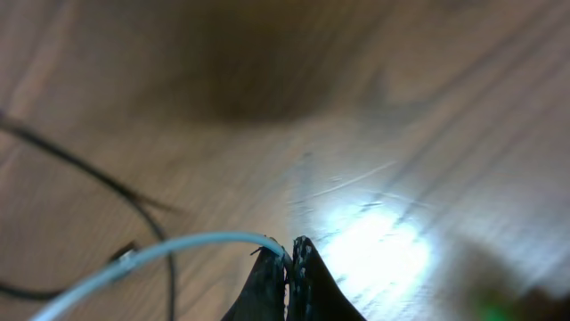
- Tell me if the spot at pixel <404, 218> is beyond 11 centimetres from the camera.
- Yes.
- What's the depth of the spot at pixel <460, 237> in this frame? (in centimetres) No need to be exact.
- 18 centimetres.
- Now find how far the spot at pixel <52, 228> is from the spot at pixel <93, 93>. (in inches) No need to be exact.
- 4 inches.
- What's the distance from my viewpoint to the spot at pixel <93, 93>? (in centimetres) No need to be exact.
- 20 centimetres.
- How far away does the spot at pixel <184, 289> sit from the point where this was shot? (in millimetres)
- 215 millimetres.
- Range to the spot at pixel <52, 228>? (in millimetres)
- 222 millimetres.
